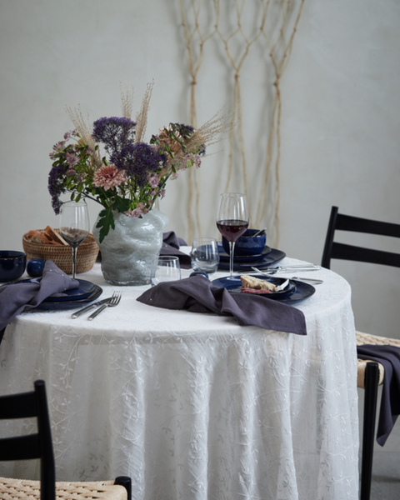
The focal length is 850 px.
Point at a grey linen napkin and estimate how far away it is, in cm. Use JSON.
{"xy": [225, 304], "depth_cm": 202.0}
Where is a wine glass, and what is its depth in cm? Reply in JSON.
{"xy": [232, 220], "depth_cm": 238.3}
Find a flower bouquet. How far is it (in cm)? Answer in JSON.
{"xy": [125, 162], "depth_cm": 221.2}
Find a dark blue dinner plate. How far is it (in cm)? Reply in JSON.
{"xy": [280, 296], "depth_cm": 213.7}
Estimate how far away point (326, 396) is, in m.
2.12
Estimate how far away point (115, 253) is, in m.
2.35
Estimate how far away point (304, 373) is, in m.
2.10
